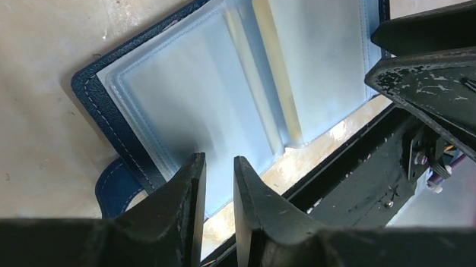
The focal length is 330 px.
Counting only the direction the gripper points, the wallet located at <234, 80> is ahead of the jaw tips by 3 cm.
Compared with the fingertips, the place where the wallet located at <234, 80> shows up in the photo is higher.
